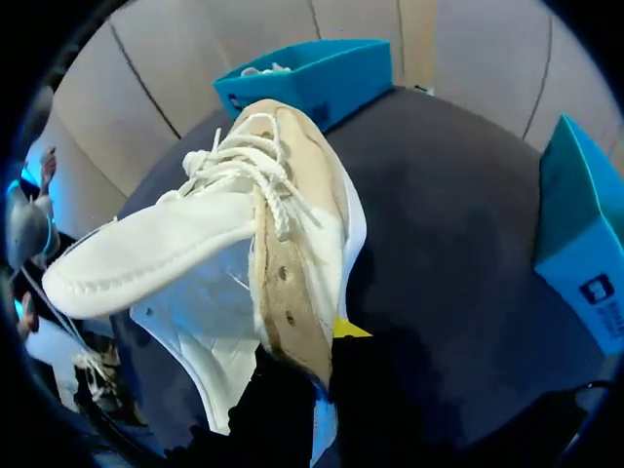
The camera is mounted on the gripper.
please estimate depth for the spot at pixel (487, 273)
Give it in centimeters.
approximately 18.3 cm
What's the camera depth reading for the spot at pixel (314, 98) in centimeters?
approximately 28.0 cm
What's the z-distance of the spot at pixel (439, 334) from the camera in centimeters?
approximately 17.1 cm
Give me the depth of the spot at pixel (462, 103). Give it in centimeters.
approximately 101.1 cm
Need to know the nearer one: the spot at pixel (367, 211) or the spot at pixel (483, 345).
the spot at pixel (483, 345)
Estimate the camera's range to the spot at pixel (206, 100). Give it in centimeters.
approximately 107.9 cm
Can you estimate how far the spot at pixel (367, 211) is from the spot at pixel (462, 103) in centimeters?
approximately 155.8 cm
